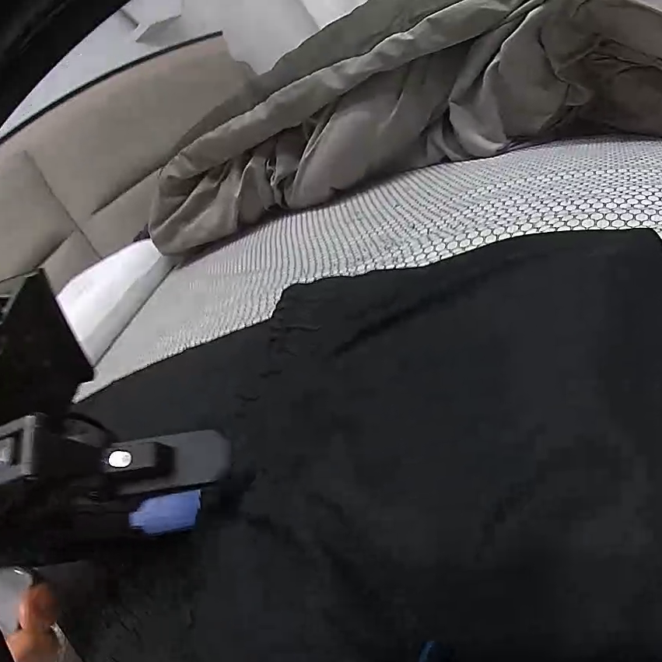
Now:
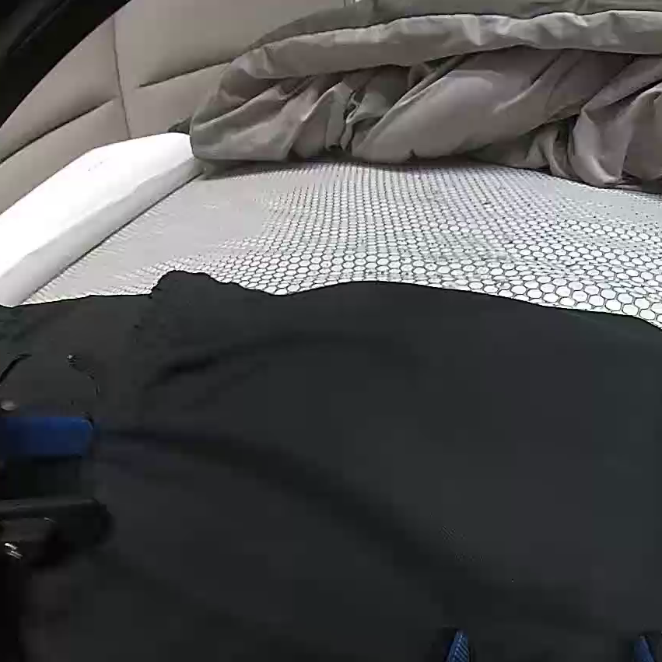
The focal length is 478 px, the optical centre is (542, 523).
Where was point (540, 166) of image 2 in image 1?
[440, 158]
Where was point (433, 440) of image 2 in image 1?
[310, 375]
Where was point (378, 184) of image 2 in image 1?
[313, 223]
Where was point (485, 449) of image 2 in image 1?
[341, 368]
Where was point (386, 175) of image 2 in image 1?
[319, 213]
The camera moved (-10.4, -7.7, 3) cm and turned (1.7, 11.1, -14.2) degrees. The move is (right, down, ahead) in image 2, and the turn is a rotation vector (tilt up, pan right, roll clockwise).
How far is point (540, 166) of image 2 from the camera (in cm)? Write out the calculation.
Match in image 1: (440, 158)
Lens distortion: too large to triangulate
Estimated depth ≈ 44.8 cm
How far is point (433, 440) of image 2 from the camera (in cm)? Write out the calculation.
Match in image 1: (310, 375)
Lens distortion: too large to triangulate
Estimated depth ≈ 17.6 cm
